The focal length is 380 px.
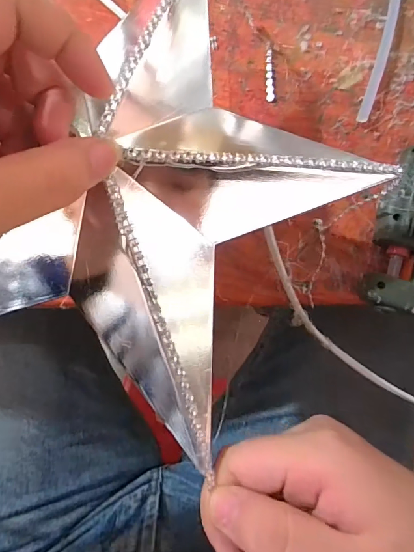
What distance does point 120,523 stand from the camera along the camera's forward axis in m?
0.340

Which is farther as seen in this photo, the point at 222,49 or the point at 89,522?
the point at 89,522

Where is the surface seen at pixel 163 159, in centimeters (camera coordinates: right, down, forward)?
(-1.7, -4.9, 15.2)

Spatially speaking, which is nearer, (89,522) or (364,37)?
(364,37)

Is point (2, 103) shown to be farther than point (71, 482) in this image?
No

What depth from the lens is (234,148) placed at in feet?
0.543

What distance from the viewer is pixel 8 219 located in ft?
0.397

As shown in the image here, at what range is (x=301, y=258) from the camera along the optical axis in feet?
0.818

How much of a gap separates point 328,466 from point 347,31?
0.284 meters

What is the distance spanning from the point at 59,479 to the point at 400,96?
419 mm

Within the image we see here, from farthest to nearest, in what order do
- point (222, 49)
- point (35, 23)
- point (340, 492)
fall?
point (222, 49) > point (340, 492) > point (35, 23)

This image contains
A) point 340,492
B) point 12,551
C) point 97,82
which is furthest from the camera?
point 12,551

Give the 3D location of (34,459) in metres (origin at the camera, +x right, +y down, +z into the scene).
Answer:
(-0.147, 0.153, 0.350)

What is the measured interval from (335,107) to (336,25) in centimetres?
6.6

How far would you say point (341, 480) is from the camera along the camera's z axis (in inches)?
6.21

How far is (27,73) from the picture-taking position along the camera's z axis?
0.133 metres

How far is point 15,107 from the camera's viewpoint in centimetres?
14.4

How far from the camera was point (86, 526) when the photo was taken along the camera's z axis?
356mm

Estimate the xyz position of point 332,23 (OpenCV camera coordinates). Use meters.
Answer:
(0.095, -0.192, 0.263)

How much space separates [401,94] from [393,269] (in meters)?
0.133

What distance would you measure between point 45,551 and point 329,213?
0.356 meters

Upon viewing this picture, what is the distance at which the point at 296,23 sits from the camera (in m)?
0.263

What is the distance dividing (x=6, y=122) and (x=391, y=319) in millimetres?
344
